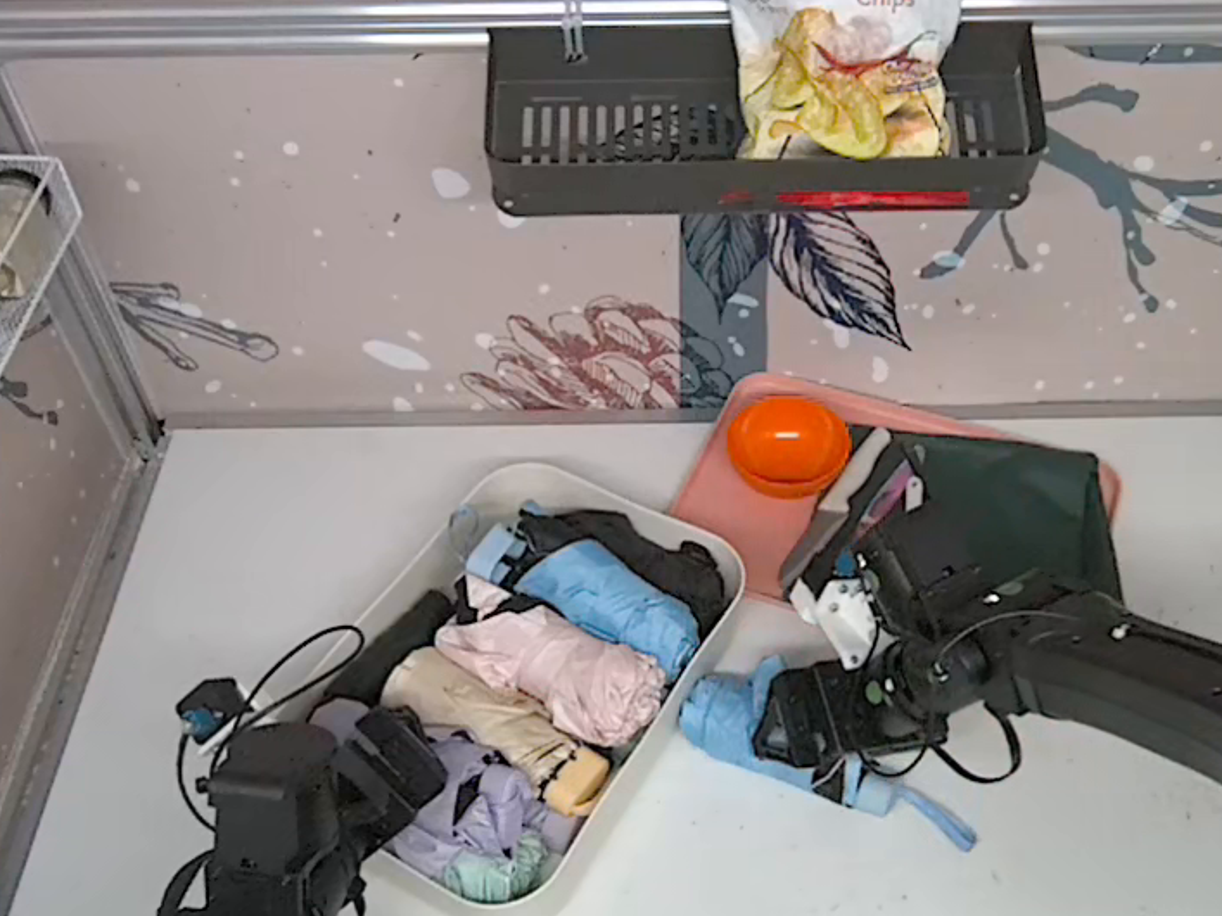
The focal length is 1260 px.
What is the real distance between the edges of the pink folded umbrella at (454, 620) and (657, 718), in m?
0.170
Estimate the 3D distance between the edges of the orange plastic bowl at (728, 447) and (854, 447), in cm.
11.4
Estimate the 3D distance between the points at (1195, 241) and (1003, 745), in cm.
60.0
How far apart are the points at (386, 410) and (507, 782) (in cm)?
53.9
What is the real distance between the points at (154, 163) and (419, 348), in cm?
28.3
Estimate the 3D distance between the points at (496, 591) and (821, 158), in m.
0.402
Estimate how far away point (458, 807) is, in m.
0.846
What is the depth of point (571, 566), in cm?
96.6
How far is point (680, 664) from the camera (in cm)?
95.3
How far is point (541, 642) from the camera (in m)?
0.933
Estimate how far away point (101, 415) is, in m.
1.227
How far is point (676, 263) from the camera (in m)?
1.159
